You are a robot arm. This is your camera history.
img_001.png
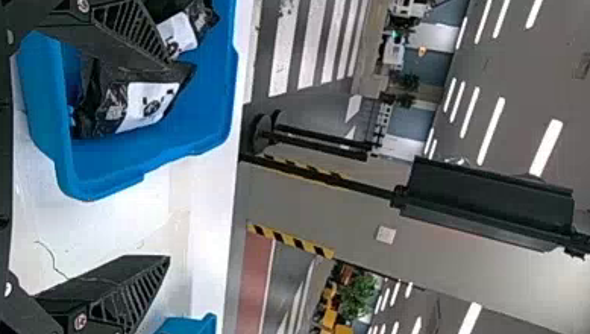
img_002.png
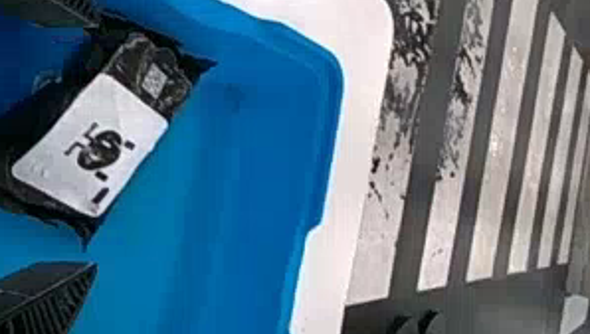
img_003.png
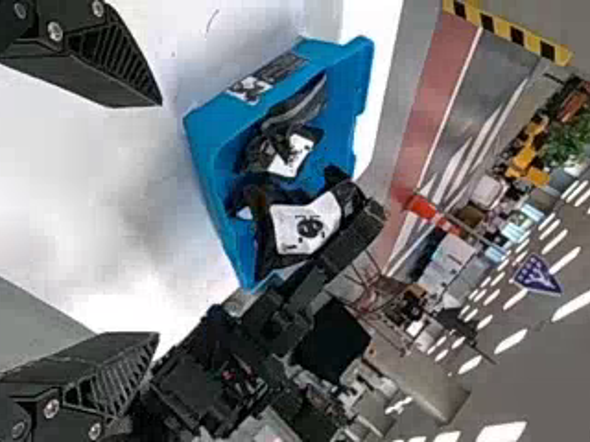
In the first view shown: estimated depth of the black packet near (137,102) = 31 centimetres
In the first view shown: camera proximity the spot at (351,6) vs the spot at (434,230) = the spot at (434,230)
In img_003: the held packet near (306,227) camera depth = 36 centimetres
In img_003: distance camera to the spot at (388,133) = 311 centimetres
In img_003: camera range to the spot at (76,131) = 32 centimetres
